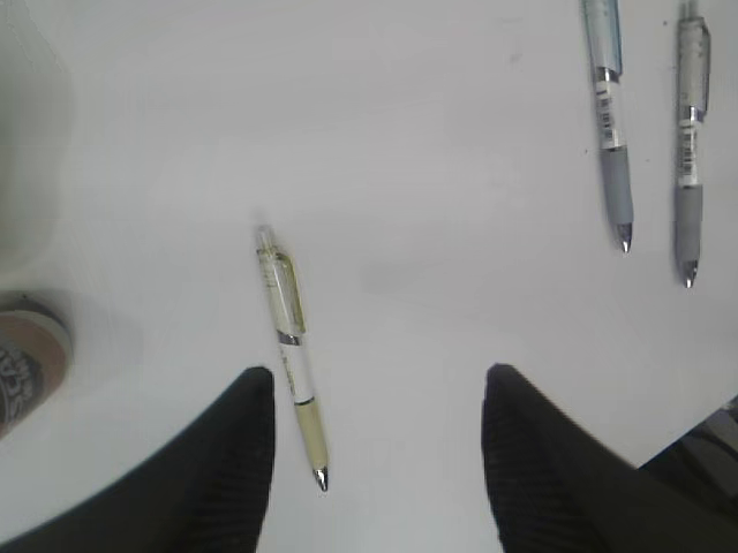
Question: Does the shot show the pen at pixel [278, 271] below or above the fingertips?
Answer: Above

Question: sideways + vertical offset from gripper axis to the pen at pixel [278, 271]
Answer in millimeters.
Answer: 50 mm to the left, then 37 mm down

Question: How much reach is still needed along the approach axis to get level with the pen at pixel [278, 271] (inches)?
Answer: Around 6.5 in

